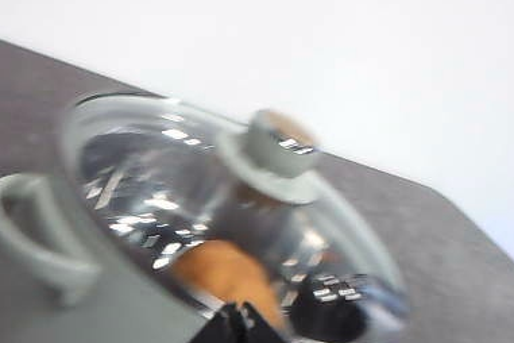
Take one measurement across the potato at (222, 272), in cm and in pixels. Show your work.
Physical size ≈ 6.6 cm
Endpoints: (186, 252), (280, 304)
Apparent size = √((280 − 186)² + (304 − 252)²) = 107 px
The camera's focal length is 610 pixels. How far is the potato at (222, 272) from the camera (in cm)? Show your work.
Distance = focal length × physical size ÷ apparent size = 610 × 6.6 ÷ 107 = 37.6 cm
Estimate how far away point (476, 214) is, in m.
1.399
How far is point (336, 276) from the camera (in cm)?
42.9
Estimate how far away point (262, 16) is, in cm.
89.1
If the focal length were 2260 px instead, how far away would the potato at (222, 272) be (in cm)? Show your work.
Distance = focal length × physical size ÷ apparent size = 2260 × 6.6 ÷ 107 = 139.4 cm
